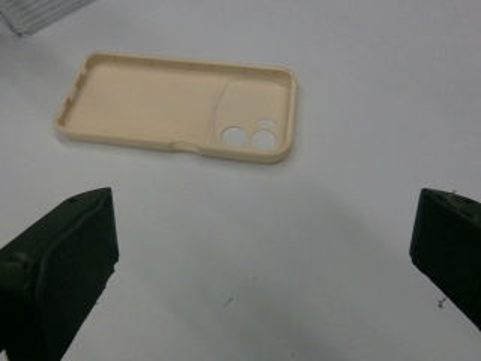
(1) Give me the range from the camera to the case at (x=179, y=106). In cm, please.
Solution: 24.5 centimeters
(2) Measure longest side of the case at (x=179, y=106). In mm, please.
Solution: 173 millimeters
